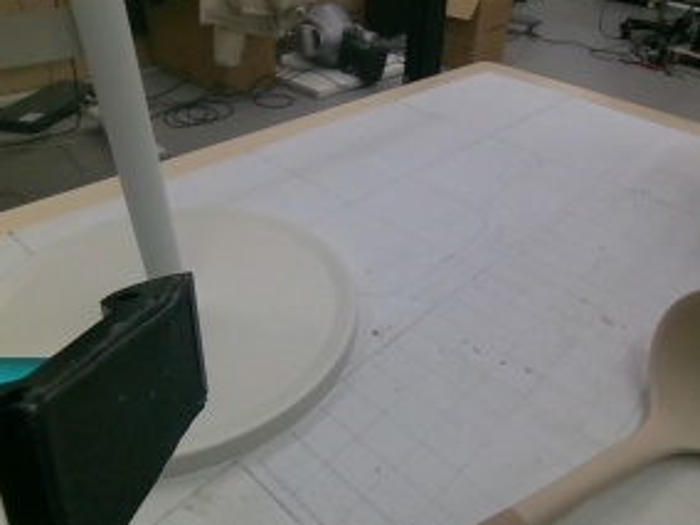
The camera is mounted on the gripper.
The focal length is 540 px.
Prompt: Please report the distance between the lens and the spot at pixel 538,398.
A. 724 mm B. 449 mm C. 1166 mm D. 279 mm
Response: D.

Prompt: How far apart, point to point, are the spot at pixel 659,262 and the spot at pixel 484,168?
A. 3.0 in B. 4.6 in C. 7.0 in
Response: C.

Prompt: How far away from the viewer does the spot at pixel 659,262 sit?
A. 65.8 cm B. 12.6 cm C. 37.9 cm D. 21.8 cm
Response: C.

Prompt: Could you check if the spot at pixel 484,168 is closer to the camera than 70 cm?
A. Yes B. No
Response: A.

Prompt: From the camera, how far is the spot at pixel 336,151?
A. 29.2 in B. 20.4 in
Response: B.

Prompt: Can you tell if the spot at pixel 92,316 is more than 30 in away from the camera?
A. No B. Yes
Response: A.

